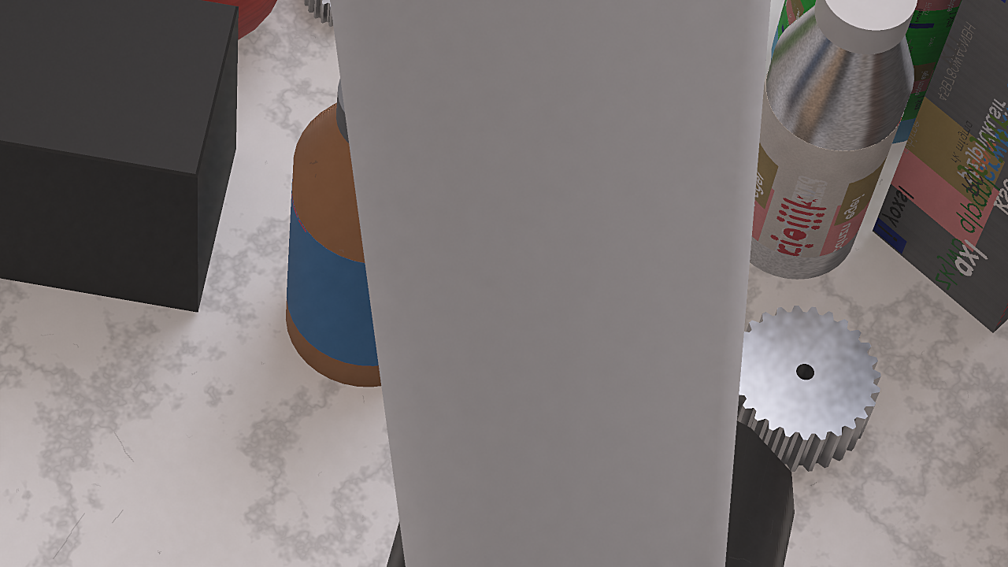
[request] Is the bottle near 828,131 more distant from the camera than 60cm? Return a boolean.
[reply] True
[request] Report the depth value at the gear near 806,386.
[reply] About 94.4cm.
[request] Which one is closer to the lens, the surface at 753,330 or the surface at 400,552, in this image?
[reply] The surface at 400,552 is nearer.
